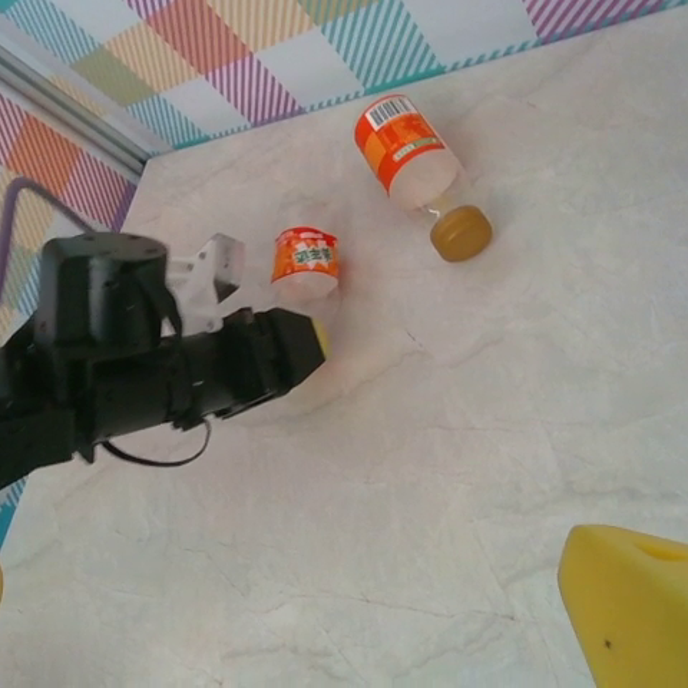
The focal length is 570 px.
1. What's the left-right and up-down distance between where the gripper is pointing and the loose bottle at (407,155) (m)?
right 0.102 m / up 0.014 m
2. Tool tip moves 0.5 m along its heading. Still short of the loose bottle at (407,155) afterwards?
no
